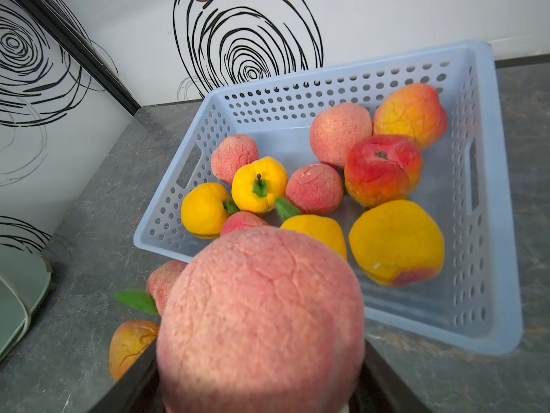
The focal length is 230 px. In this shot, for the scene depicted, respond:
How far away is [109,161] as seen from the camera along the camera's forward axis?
0.565 metres

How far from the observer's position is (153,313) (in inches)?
9.73

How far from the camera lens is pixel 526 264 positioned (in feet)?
0.688

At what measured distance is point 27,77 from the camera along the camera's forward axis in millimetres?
485

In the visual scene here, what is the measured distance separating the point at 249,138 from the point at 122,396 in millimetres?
302

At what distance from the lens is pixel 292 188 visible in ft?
0.841

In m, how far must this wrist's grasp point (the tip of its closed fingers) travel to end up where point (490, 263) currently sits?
0.150

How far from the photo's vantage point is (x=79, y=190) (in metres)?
0.590

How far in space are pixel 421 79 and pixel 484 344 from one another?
24.5cm

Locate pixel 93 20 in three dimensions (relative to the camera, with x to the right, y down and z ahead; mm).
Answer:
(-419, -399, 498)

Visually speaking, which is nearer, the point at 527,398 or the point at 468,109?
the point at 527,398

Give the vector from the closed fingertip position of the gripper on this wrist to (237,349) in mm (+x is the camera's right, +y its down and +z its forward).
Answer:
(-3, -17, -39)

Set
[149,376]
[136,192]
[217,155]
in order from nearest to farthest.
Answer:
[149,376] → [217,155] → [136,192]

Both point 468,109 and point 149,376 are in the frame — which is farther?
point 468,109

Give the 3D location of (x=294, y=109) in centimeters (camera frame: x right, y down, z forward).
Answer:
(2.7, -13.5, 34.8)

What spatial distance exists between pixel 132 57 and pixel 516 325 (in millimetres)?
757

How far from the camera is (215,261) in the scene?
7.0cm

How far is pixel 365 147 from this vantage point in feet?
0.794

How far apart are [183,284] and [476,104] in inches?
10.28

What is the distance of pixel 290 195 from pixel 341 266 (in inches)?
7.46

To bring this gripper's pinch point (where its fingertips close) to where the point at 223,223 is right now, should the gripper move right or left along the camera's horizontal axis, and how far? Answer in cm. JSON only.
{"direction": "left", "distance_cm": 6.0}

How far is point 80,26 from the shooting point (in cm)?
52.2

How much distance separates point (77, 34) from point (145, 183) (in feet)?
1.376

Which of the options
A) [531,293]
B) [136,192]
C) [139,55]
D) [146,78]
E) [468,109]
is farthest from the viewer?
[146,78]

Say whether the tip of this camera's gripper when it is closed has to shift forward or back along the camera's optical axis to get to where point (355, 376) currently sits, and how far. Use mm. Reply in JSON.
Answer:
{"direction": "back", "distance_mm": 26}

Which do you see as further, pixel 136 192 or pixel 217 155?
pixel 136 192

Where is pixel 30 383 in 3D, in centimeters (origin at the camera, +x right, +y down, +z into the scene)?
(-38.0, 25.5, 33.1)
